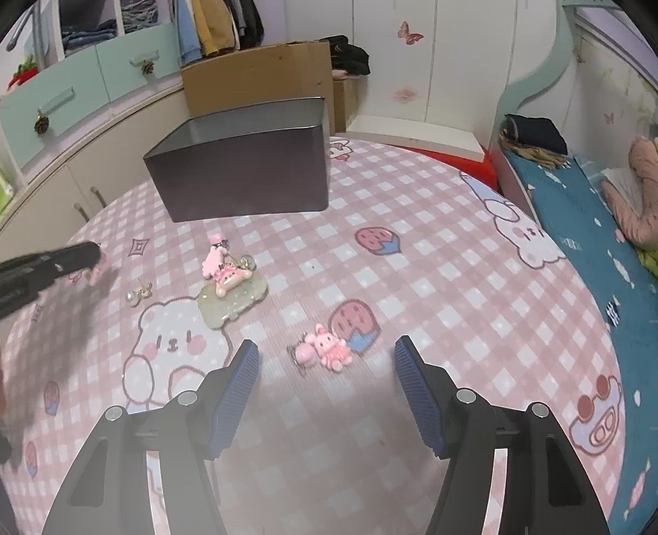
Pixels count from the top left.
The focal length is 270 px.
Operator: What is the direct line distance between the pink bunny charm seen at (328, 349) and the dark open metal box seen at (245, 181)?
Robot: 13.3 centimetres.
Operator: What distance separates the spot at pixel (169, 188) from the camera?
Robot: 18.5 centimetres.
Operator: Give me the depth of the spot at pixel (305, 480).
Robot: 8.8 centimetres.
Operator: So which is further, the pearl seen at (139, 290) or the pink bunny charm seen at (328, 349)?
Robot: The pearl.
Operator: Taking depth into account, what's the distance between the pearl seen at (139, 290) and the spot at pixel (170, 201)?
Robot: 8.0 centimetres.
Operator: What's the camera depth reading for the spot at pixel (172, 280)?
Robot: 16.7 centimetres.
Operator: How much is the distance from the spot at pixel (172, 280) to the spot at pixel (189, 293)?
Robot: 2.2 centimetres.
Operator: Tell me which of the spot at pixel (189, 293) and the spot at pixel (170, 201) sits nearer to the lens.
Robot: The spot at pixel (189, 293).
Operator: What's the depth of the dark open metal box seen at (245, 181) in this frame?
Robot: 18.4 centimetres.
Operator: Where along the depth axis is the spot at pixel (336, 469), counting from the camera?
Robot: 9.2 centimetres.
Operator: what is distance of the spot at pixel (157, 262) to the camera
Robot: 18.0 centimetres.
